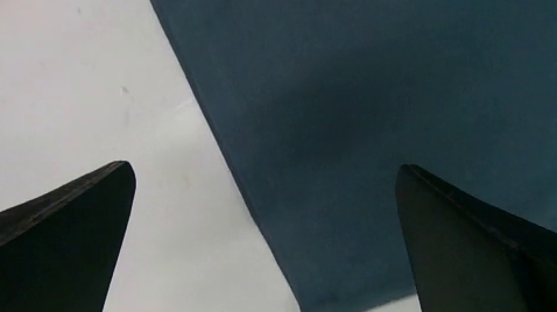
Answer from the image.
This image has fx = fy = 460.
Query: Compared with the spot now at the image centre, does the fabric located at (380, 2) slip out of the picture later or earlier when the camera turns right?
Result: later
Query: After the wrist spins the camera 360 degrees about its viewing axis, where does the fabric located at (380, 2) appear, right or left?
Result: right
